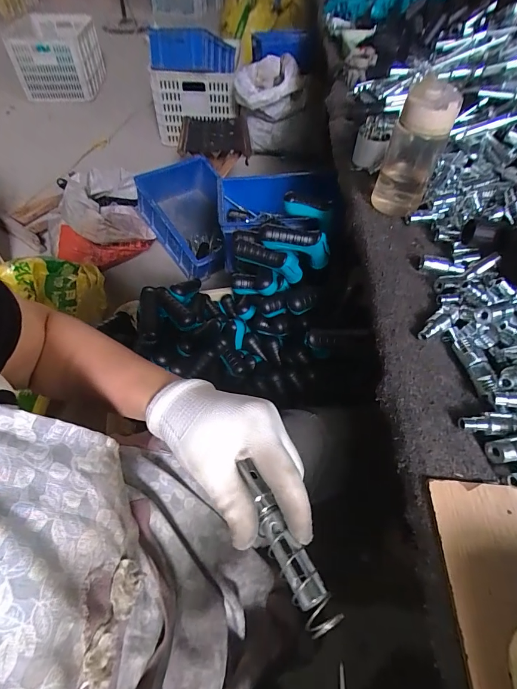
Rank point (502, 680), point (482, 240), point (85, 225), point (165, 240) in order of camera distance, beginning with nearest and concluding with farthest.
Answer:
1. point (502, 680)
2. point (482, 240)
3. point (85, 225)
4. point (165, 240)

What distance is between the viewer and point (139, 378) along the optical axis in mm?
296

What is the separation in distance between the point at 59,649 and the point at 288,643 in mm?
501

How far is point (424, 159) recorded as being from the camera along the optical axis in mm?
484

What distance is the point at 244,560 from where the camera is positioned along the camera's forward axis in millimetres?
438

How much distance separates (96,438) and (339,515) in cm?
67.1

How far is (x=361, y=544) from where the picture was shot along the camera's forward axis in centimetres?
74.1

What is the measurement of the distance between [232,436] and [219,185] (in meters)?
0.972

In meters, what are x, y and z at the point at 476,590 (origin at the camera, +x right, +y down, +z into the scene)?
(0.150, 0.168, 0.242)

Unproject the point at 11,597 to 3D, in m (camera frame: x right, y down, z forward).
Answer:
(-0.114, 0.117, 0.163)

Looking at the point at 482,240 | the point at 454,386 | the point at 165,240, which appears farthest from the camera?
the point at 165,240

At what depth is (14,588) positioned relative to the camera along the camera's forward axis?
16.4 centimetres

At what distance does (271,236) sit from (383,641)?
79.1 centimetres

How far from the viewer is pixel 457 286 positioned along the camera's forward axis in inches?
16.35

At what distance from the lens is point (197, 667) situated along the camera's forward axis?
1.136ft

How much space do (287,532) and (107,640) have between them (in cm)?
11.9

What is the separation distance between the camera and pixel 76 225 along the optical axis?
125.6 cm

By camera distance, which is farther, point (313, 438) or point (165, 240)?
point (165, 240)

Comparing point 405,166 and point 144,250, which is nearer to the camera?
point 405,166

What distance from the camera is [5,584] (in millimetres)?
162

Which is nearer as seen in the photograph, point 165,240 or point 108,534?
point 108,534

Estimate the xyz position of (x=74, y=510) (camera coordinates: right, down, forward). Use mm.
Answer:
(-109, 98, 209)

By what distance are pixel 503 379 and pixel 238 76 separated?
204.5 cm
